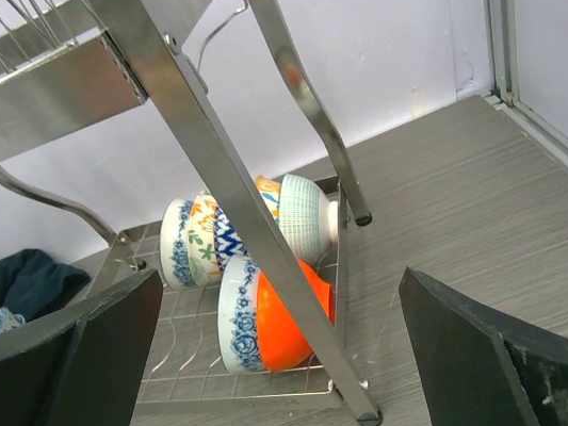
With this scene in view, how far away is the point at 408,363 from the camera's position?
0.395m

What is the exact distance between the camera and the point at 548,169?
49.5 cm

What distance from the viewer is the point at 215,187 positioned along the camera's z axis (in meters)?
0.212

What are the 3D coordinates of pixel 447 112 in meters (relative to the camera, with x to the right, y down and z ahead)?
(0.256, -0.158, 0.659)

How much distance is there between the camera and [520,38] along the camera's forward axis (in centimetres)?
60.2

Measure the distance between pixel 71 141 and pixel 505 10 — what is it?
26.79 inches

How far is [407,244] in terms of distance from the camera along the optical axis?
0.501 metres

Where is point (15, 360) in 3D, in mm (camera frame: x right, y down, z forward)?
(-47, 26, 71)

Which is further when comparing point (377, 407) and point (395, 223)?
point (395, 223)

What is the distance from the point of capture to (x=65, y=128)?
196 mm

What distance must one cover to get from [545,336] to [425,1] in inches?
24.76

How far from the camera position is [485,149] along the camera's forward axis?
0.564 metres

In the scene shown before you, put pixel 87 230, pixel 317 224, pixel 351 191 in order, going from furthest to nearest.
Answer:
pixel 87 230, pixel 351 191, pixel 317 224

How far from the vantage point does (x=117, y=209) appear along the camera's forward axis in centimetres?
76.3

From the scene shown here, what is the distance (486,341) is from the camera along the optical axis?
0.282 feet

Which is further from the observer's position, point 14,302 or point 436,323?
point 14,302

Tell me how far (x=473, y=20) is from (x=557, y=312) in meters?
0.452

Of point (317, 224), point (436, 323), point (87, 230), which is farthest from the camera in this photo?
point (87, 230)

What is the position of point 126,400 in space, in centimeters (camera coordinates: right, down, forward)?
(-4.5, 5.4, 11.7)

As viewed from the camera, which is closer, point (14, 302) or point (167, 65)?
point (167, 65)

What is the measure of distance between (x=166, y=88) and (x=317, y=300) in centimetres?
16.2

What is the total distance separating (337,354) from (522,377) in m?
0.243

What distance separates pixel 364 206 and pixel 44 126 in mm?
413
